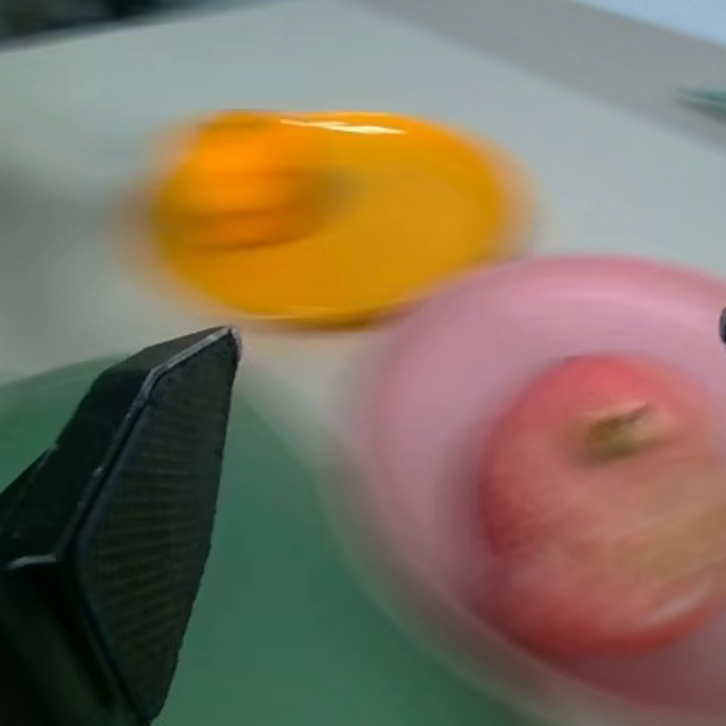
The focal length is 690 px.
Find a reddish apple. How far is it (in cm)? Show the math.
Location: (618, 519)
Edges: (611, 357), (621, 650)
Apparent size = √((621 − 611)² + (650 − 357)²) = 293 px
Actual size ≈ 8.7 cm
Depth = focal length × actual size ÷ apparent size = 690 × 8.7 ÷ 293 = 20.5 cm
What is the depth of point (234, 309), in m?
0.304
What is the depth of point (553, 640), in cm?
17.9
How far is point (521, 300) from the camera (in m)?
0.304
